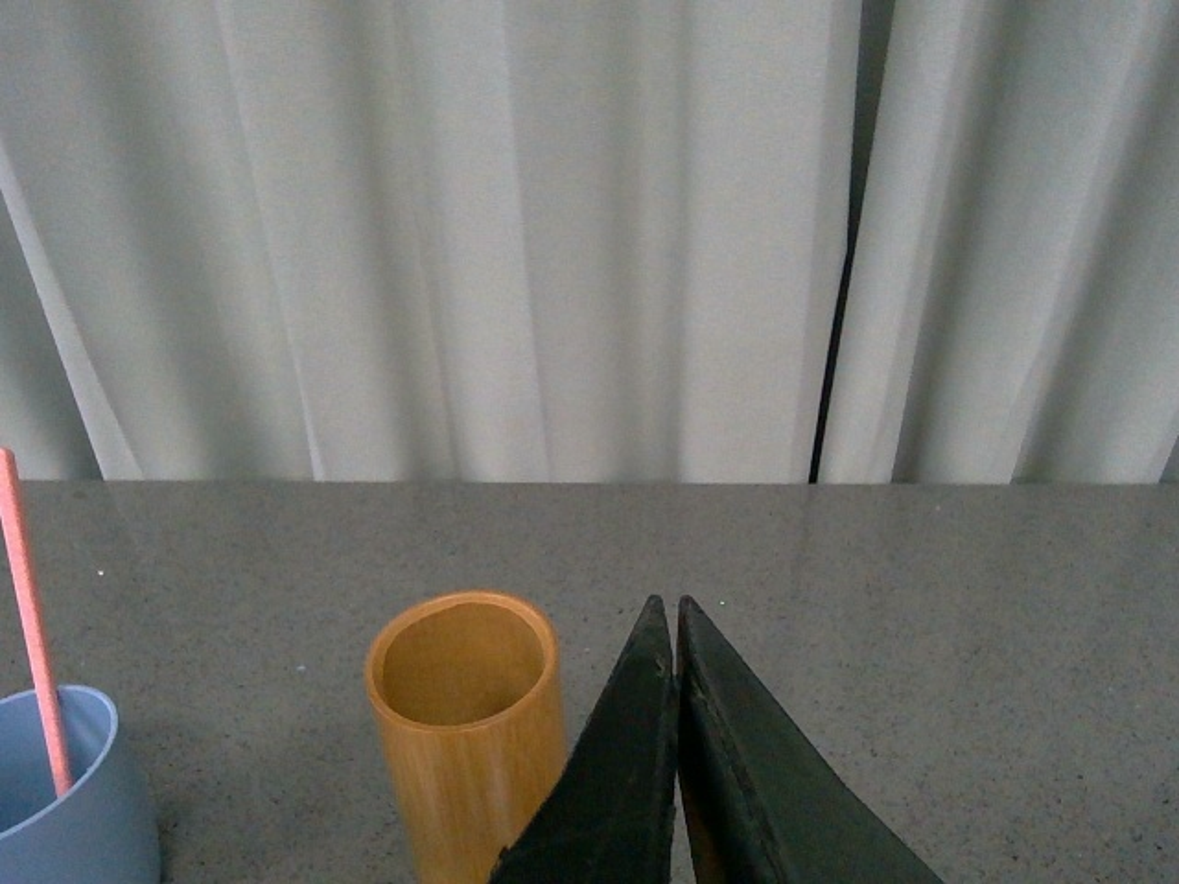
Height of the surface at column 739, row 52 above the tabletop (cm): 34
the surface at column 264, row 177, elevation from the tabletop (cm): 26
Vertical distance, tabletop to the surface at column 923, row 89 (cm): 32
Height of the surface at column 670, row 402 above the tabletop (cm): 7
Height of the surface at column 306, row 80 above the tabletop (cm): 33
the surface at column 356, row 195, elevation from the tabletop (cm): 25
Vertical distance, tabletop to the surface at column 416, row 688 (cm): 9
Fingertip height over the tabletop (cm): 28
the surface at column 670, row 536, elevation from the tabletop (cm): 0
